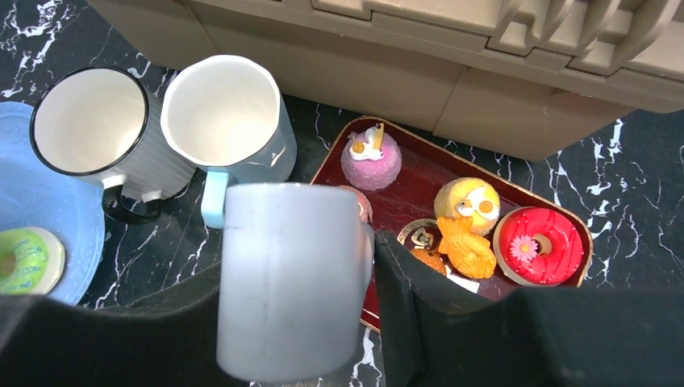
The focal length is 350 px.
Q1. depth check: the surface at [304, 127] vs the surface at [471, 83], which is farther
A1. That would be the surface at [304, 127].

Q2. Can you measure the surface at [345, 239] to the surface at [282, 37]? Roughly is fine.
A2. Straight line: 21 centimetres.

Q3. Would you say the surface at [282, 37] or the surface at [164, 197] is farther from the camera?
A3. Looks like the surface at [164, 197].

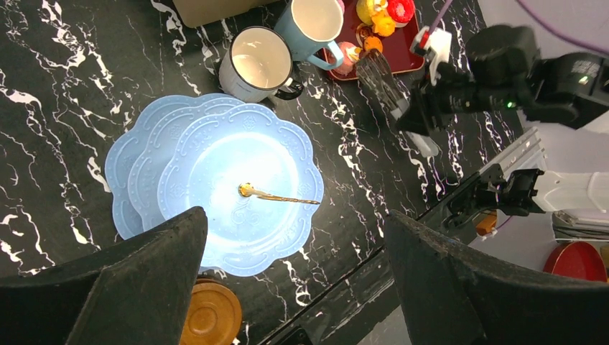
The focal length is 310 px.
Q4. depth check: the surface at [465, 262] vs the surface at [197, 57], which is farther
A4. That would be the surface at [197, 57].

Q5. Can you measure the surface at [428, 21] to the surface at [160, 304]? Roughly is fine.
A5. Straight line: 77 centimetres.

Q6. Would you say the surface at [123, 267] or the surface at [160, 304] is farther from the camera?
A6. Looks like the surface at [160, 304].

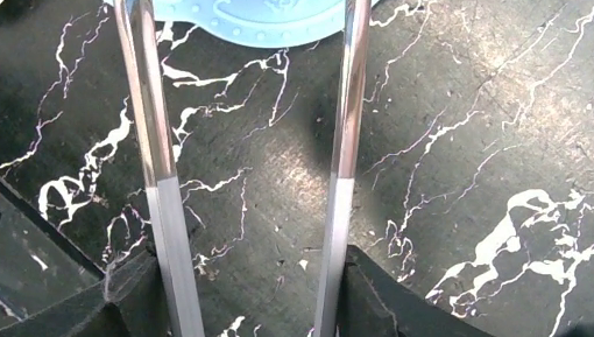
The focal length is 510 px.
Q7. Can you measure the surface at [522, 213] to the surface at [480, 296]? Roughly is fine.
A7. Straight line: 5 centimetres.

